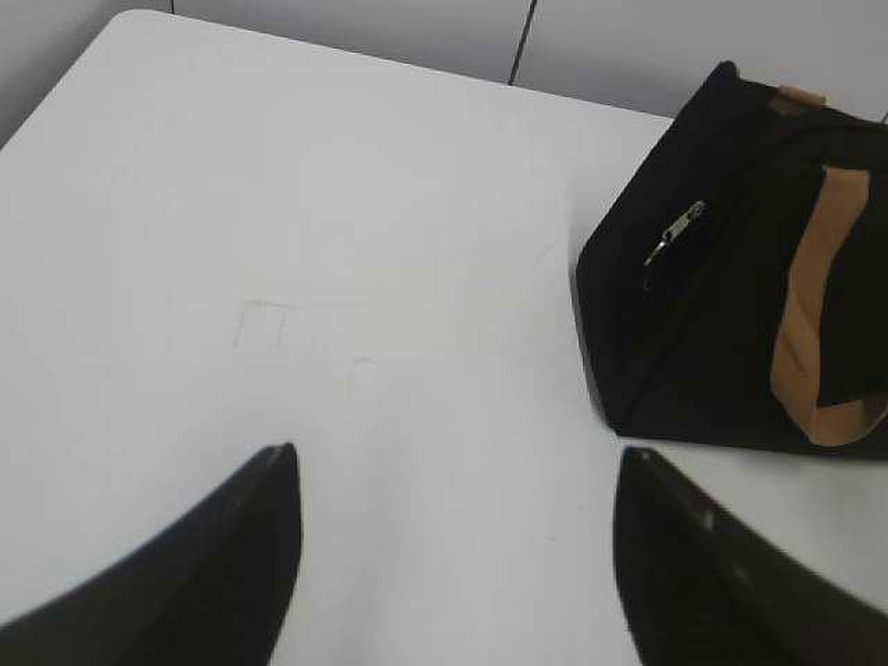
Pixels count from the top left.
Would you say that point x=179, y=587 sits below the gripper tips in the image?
yes
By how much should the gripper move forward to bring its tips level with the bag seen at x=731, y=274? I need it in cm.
approximately 20.6cm
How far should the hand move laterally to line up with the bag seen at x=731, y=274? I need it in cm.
right 12.9cm
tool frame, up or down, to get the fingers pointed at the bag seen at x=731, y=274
down
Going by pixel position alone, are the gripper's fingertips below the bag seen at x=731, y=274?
yes
